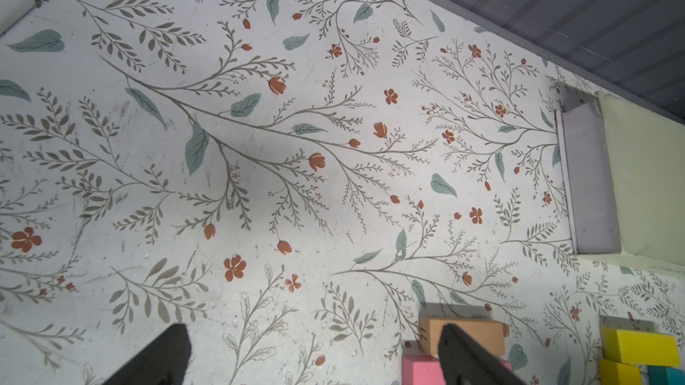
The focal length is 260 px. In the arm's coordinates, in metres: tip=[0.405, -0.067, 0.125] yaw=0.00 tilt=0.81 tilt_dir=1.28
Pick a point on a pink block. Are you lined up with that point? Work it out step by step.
Pink block: pixel (423, 384)
Spot straight below the gripper: (270, 303)
Error right in the image ≈ 0.115 m
Error up in the image ≈ -0.055 m
Image right, in the arm's axes = (cos(yaw), sin(yaw)) = (cos(0.00), sin(0.00)) = (1.000, 0.000)
Image up, in the arm's axes = (-sin(yaw), cos(yaw)) = (0.000, 1.000)
Move = error right * image right + error up * image up = 0.115 * (1.000, 0.000) + (-0.055) * (0.000, 1.000) = (0.115, -0.055) m
New position = tip + move = (0.405, -0.067) + (0.115, -0.055) = (0.520, -0.122) m
Length of the move = sqrt(0.115^2 + (-0.055)^2) = 0.127 m
Lined up (within 0.02 m)? 0.127 >= 0.02, so no
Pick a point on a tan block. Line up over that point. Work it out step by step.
Tan block: pixel (486, 330)
Spot straight below the gripper: (270, 303)
Error right in the image ≈ 0.181 m
Error up in the image ≈ -0.024 m
Image right, in the arm's axes = (cos(yaw), sin(yaw)) = (cos(0.00), sin(0.00)) = (1.000, 0.000)
Image up, in the arm's axes = (-sin(yaw), cos(yaw)) = (0.000, 1.000)
Move = error right * image right + error up * image up = 0.181 * (1.000, 0.000) + (-0.024) * (0.000, 1.000) = (0.181, -0.024) m
New position = tip + move = (0.405, -0.067) + (0.181, -0.024) = (0.586, -0.091) m
Length of the move = sqrt(0.181^2 + (-0.024)^2) = 0.183 m
Lined up before moving (within 0.02 m)? 0.183 >= 0.02, so no
